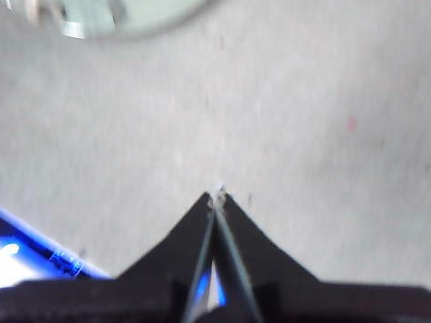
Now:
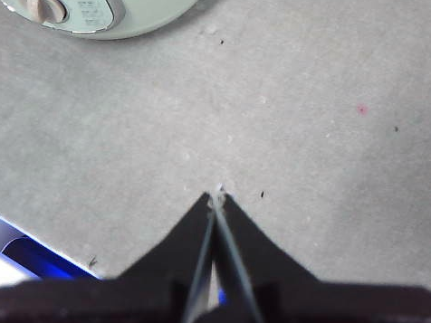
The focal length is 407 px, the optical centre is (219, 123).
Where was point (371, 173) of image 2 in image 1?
[355, 185]
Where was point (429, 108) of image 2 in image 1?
[416, 125]
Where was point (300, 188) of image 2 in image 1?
[287, 195]
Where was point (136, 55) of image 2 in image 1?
[134, 48]
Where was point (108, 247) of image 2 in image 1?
[98, 241]
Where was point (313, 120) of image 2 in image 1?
[305, 129]
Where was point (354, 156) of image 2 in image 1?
[341, 167]
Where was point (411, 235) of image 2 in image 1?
[386, 247]
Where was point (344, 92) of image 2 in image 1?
[337, 103]
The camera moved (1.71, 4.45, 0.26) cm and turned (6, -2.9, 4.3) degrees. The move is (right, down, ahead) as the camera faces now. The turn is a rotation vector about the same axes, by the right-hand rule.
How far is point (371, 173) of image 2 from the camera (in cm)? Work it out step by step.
Same point in image 1: (355, 185)
Lens distortion: small
Corrected for the turn = (355, 185) rotated by (-6, 2.9, -4.3) degrees = (388, 219)
Parallax in y = 219 - 173 = 46 px
Pixels from centre = 219 - 123 = 96 px
Depth = (focal length × move down - pixels from centre × move ahead) / parallax = (407 × 4.45 - 96 × 0.26) / 46 = (1811.15 - 24.96) / 46 = 1786.19 / 46 = 38.8 cm
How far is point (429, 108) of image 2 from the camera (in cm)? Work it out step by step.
Same point in image 1: (416, 125)
Lens distortion: small
Corrected for the turn = (416, 125) rotated by (-6, 2.9, -4.3) degrees = (444, 152)
Parallax in y = 152 - 108 = 44 px
Pixels from centre = 152 - 123 = 29 px
Depth = (focal length × move down - pixels from centre × move ahead) / parallax = (407 × 4.45 - 29 × 0.26) / 44 = (1811.15 - 7.54) / 44 = 1803.61 / 44 = 41.0 cm
